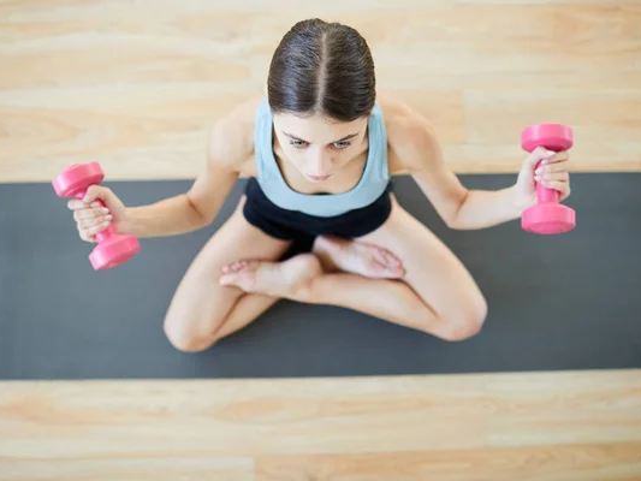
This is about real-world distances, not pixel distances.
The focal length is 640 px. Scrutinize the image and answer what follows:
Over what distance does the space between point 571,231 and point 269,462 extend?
102 centimetres

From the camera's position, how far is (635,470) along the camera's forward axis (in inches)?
65.7

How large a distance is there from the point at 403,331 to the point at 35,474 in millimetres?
1032

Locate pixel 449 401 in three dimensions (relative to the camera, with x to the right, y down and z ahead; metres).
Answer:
(0.34, 0.42, 1.67)

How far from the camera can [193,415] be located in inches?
65.6

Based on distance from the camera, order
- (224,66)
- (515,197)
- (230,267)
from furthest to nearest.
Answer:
(224,66) → (230,267) → (515,197)

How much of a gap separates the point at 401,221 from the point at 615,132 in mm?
765

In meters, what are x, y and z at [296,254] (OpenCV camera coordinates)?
(-0.06, 0.04, 1.63)

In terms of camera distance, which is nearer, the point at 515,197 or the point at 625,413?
the point at 515,197

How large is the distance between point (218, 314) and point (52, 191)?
2.00ft

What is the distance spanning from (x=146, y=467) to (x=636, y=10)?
6.19 feet

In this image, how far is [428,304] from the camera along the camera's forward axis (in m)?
1.56

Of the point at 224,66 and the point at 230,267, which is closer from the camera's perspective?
the point at 230,267

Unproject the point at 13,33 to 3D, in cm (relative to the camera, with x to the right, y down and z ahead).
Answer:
(-89, -60, 184)

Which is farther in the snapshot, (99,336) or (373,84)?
(99,336)

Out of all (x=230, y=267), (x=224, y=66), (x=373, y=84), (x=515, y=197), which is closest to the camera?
(x=373, y=84)

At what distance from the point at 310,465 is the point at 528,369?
24.5 inches

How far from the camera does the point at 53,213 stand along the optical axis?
174 centimetres

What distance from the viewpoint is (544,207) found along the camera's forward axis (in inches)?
43.8

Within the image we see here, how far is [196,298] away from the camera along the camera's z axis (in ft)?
5.03

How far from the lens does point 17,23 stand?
1.85 m

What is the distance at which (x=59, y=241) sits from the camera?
5.66 ft

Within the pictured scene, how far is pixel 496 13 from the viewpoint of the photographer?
1873 millimetres
